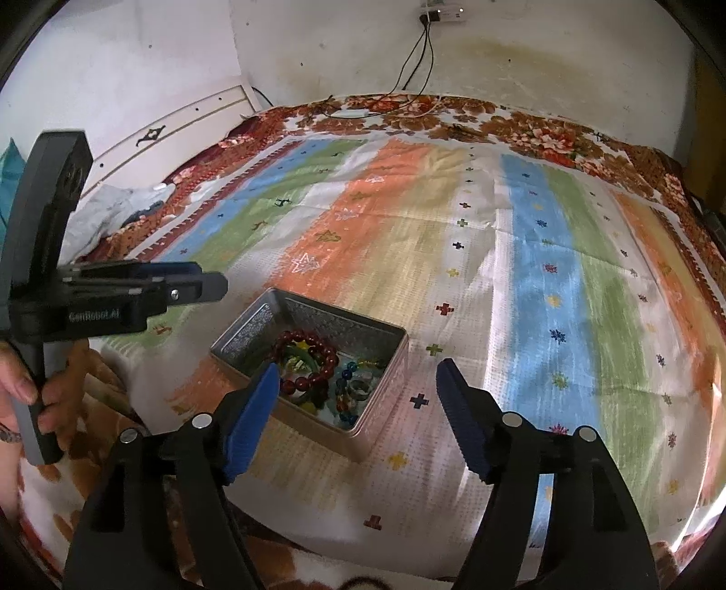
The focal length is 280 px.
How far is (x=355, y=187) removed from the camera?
1.723 feet

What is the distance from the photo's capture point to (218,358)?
7.83 inches

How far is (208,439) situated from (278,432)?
0.567ft

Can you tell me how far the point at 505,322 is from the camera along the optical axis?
0.281 m

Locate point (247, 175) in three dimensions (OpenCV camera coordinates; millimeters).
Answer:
(-312, -331, 661)

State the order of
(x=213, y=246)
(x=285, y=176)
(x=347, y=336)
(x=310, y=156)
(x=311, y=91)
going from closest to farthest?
(x=347, y=336)
(x=213, y=246)
(x=285, y=176)
(x=310, y=156)
(x=311, y=91)

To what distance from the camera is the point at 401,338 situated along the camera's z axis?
21.0 centimetres

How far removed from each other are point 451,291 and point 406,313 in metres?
0.064

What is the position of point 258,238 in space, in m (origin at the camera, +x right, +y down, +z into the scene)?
(-0.171, -0.098, 0.435)

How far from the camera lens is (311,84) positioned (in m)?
0.989

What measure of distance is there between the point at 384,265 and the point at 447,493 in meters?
0.276

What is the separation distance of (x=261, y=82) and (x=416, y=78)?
77.6 centimetres

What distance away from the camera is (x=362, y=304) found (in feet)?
1.056

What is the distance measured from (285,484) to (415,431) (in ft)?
0.385

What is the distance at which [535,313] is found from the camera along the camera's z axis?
0.285 m

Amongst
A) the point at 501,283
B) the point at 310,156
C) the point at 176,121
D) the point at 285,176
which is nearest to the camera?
the point at 501,283

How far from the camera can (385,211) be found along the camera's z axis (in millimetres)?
453

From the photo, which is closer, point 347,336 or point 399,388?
point 399,388

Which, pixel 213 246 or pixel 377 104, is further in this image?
pixel 377 104

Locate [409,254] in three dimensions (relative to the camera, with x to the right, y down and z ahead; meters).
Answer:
(0.064, -0.058, 0.373)

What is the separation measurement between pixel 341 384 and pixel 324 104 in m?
1.200

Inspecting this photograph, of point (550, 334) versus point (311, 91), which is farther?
point (311, 91)

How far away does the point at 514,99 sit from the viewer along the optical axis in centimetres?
74.9
